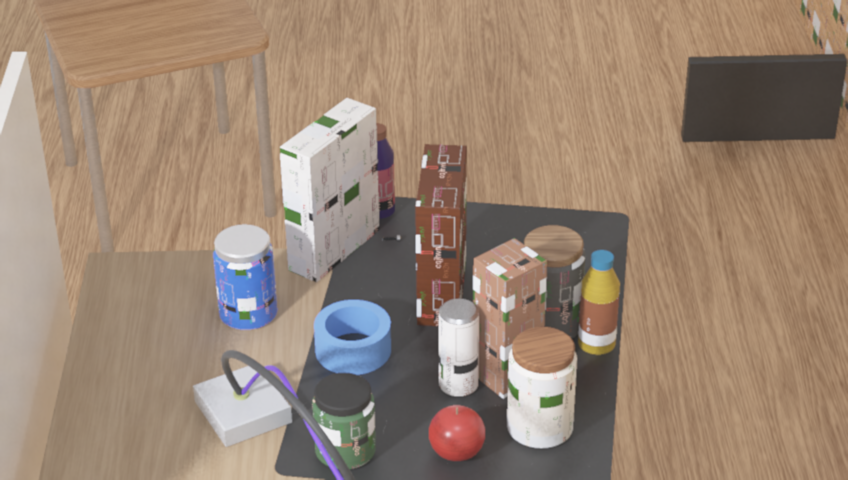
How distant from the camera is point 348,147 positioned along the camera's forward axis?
2.490 m

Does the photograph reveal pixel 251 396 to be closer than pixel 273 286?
Yes

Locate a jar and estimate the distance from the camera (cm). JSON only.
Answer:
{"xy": [541, 387], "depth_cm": 218.5}

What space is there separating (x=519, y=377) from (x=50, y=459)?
24.41 inches

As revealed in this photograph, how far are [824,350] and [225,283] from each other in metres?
1.600

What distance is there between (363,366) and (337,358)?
38 millimetres

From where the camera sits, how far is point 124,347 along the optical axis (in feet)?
7.965

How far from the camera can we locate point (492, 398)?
2334 mm

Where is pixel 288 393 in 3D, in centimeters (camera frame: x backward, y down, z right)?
(-191.0, 17.0, -15.0)

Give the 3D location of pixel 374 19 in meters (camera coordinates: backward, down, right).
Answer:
(-4.694, -0.600, -0.135)

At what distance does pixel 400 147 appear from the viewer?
13.723ft

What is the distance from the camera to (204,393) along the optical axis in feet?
7.544

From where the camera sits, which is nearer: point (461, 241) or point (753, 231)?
point (461, 241)

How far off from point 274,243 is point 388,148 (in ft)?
4.251

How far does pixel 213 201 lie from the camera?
4.006m

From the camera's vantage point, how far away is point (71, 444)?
2269 mm

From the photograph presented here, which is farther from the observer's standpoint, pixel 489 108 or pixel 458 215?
pixel 489 108

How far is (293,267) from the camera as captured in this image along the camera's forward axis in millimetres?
2556
